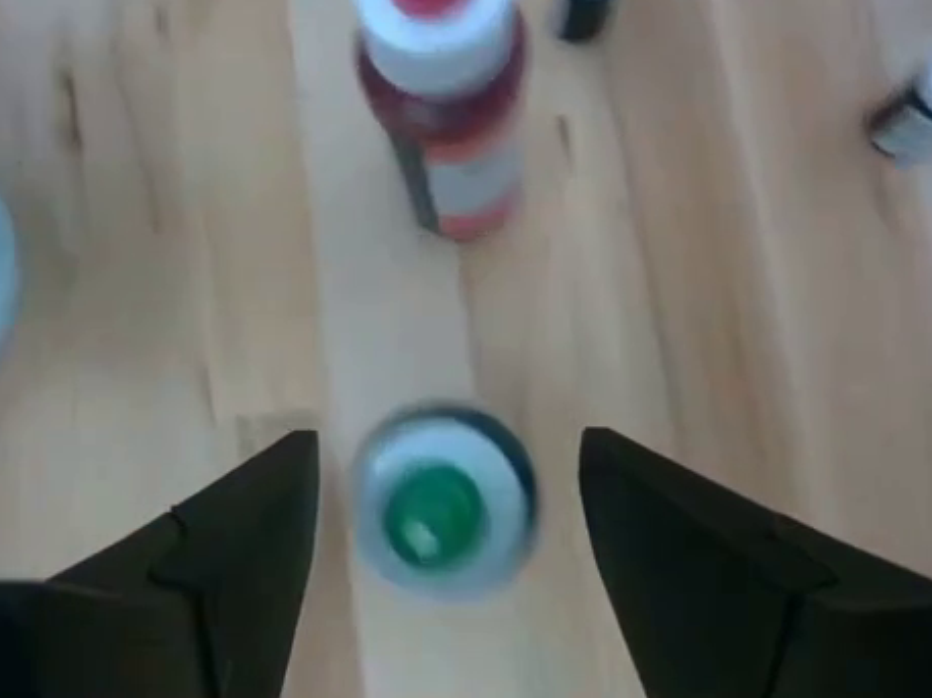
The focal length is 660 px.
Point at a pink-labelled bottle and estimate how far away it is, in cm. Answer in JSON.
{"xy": [441, 37], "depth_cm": 10.9}
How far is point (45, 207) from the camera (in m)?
0.22
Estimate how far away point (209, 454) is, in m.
0.20
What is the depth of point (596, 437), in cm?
10.3
